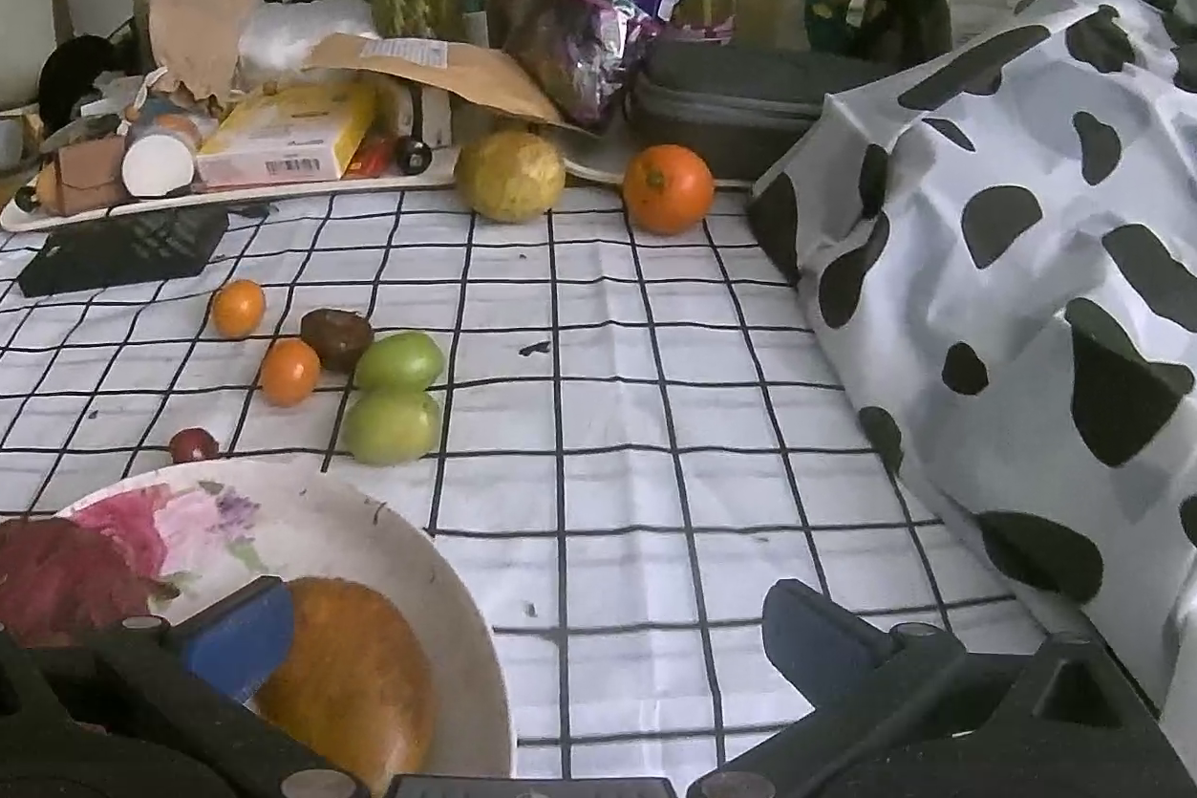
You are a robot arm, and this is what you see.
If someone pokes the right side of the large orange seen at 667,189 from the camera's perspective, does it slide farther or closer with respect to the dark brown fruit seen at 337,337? closer
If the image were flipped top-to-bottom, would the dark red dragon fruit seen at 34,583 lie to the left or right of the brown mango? left
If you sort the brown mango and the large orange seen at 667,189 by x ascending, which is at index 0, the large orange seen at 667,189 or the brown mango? the brown mango
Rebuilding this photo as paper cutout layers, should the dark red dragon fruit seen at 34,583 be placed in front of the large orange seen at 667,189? yes
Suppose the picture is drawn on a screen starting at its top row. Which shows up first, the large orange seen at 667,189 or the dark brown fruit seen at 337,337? the large orange
